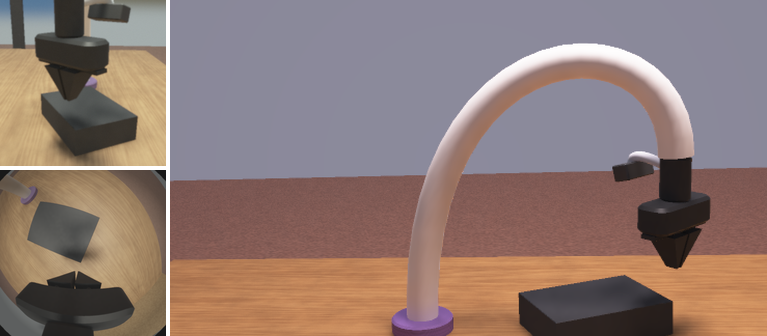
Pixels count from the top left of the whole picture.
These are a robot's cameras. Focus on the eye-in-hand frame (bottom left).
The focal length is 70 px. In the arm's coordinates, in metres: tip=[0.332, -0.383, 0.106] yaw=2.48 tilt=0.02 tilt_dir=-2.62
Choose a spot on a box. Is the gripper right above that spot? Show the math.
Box: pixel (62, 229)
Spot straight below the gripper: (79, 258)
Offset right in the picture ≈ -0.039 m
Offset up in the picture ≈ 0.086 m
Picture right, in the arm's axes = (cos(yaw), sin(yaw)) = (cos(2.48), sin(2.48)) = (-0.789, 0.614)
Picture up, in the arm's axes = (-sin(yaw), cos(yaw)) = (-0.614, -0.789)
Move = offset right × picture right + offset up × picture up = -0.039 × (-0.789, 0.614) + 0.086 × (-0.614, -0.789) = (-0.022, -0.092) m
Goal = tip + move = (0.332, -0.383) + (-0.022, -0.092) = (0.310, -0.475) m
Length of the move = √((-0.022)² + (-0.092)²) = 0.095 m
Lined up (within 0.02 m)? 0.095 ≥ 0.02, so no
